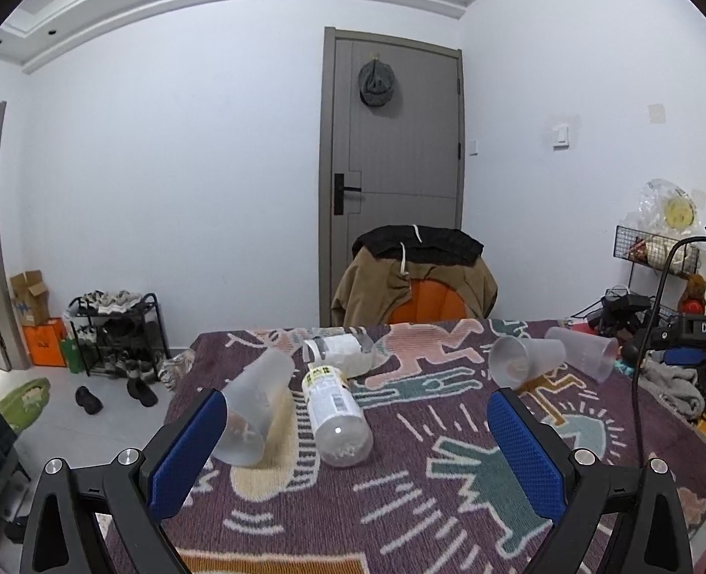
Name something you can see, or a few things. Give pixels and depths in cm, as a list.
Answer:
- yellow label [334, 413]: 31.5 cm
- patterned tablecloth [403, 479]: 28.9 cm

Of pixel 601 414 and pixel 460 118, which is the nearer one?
pixel 601 414

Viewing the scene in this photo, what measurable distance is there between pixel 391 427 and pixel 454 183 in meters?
1.763

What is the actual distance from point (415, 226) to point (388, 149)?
0.713 meters

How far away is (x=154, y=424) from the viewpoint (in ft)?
4.038

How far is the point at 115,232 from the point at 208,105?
94.4 centimetres

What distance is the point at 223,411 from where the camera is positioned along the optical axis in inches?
4.01

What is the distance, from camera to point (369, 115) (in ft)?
5.257

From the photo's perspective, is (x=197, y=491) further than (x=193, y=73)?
No

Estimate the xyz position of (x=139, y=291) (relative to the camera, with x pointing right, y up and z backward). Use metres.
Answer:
(-1.332, -0.015, -1.627)

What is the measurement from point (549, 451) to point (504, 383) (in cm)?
43.1

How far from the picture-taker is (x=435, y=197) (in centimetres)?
182.0

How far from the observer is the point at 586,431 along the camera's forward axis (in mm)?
318

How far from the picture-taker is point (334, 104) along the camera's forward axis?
1.550m

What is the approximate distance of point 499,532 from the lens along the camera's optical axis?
20.6 centimetres

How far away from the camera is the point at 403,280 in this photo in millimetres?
1169

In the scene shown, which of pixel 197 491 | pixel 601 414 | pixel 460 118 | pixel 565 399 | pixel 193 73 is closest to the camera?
pixel 197 491

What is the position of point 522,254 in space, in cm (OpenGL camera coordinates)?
(80.0, 15.8, -132.5)
